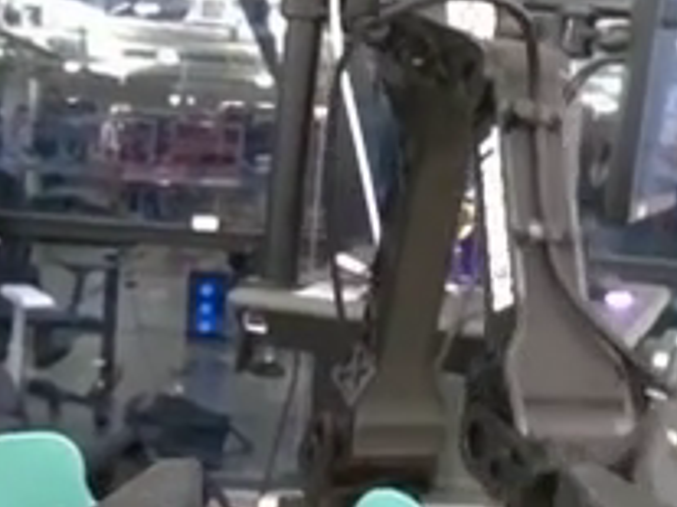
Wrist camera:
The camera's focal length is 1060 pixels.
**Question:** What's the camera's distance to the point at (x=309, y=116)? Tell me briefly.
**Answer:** From where the picture was taken, the point at (x=309, y=116) is about 126 cm away.

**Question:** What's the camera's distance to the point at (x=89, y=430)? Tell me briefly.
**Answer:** From where the picture was taken, the point at (x=89, y=430) is about 347 cm away.

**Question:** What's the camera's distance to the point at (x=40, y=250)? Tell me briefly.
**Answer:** From where the picture was taken, the point at (x=40, y=250) is about 349 cm away.

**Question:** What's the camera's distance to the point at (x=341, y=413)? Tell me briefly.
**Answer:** From where the picture was taken, the point at (x=341, y=413) is about 70 cm away.

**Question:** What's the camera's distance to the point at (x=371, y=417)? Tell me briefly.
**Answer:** From where the picture was taken, the point at (x=371, y=417) is about 68 cm away.

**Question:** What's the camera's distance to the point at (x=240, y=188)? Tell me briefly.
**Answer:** From where the picture was taken, the point at (x=240, y=188) is about 351 cm away.

